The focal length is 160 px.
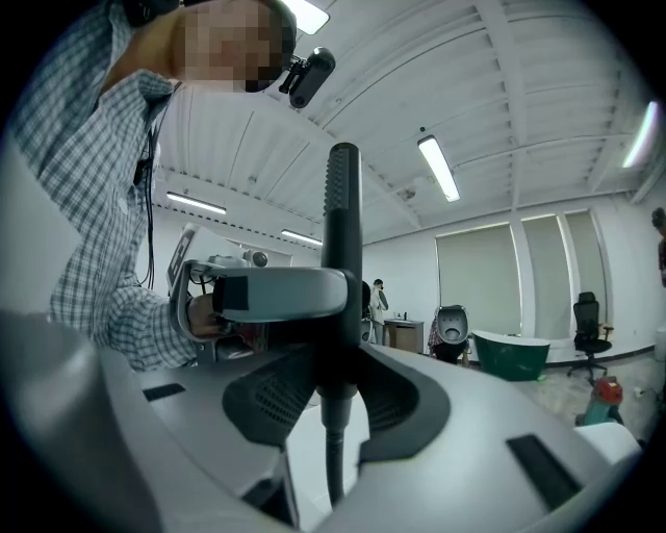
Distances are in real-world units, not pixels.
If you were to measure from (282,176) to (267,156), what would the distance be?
0.468 meters

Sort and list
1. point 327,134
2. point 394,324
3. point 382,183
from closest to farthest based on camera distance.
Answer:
point 327,134 < point 382,183 < point 394,324

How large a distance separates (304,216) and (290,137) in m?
2.161

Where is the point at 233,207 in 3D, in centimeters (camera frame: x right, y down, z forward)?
(-252.7, -138.8, 338.6)

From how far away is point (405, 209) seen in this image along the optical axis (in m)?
2.979

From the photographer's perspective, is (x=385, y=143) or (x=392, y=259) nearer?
(x=385, y=143)

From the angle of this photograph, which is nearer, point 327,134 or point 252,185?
point 327,134

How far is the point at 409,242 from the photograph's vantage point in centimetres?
388.8

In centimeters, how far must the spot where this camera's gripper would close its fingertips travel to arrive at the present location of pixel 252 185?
347.2

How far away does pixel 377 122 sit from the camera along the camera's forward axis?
1.468 m

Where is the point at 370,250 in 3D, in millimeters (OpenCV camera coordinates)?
(1127, -407, 4826)

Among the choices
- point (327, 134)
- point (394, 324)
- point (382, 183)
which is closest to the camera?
point (327, 134)

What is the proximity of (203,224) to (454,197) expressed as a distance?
20.433 feet

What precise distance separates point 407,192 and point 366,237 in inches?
105.61

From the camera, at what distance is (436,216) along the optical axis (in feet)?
10.522

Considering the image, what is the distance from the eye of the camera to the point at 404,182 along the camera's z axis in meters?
2.446

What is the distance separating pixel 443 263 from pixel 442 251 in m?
0.295

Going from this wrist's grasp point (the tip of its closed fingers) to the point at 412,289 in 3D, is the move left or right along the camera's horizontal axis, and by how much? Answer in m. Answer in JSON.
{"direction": "right", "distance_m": 1.927}

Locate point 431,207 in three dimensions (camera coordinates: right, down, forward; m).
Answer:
(2.072, -1.199, 2.960)

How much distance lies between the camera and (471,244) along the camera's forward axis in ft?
9.005

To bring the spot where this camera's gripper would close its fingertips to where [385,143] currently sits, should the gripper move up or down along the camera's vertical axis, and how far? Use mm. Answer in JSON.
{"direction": "up", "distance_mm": 1667}

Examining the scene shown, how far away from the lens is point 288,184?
271.0 cm

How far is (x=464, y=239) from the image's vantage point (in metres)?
2.877

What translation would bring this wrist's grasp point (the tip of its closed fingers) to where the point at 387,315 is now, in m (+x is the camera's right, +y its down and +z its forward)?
(1.422, 1.365, 3.874)

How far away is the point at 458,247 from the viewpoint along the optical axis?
9.733 feet

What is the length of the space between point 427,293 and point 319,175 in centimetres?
337.7

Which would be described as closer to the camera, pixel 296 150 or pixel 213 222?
pixel 296 150
